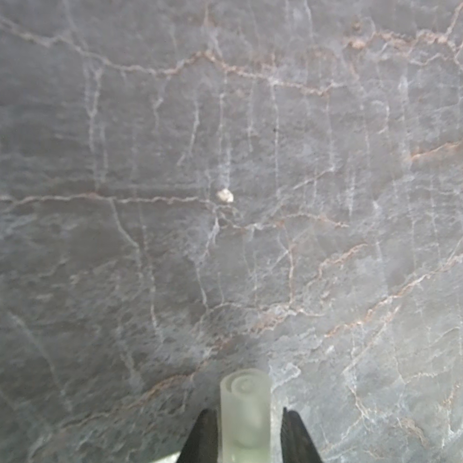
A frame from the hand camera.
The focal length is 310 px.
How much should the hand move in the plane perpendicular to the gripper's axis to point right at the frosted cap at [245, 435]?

0 millimetres right, 3 millimetres down

